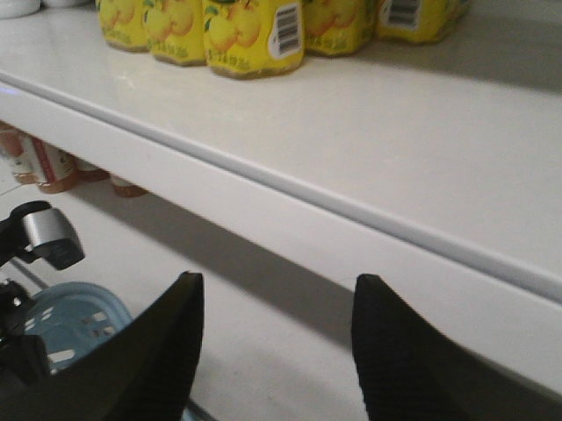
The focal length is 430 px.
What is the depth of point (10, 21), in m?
0.482
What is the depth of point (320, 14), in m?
0.315
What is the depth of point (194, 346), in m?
0.107
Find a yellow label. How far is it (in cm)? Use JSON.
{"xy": [255, 39], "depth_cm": 27.6}
